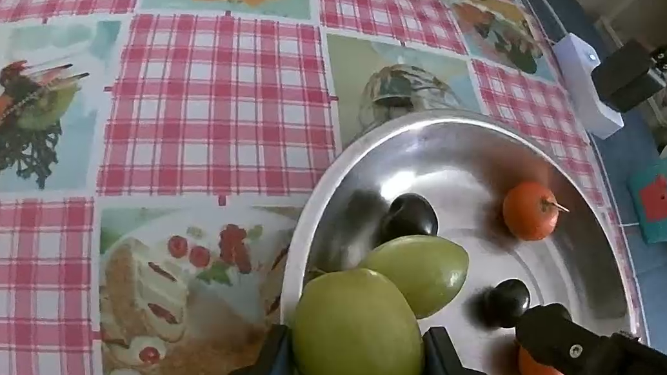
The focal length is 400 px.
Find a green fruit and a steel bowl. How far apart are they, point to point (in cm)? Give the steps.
Green fruit: pixel (355, 328), depth ≈ 10.1 cm
Steel bowl: pixel (459, 159), depth ≈ 22.3 cm
Difference across the image ≈ 9.1 cm
Depth difference = 22.3 - 10.1 = 12.2 cm
Total distance = √(difference across the image² + depth difference²) = √(9.1² + 12.2²) = 15.2 cm
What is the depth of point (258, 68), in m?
0.206
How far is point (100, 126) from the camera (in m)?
0.161
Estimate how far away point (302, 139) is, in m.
0.201
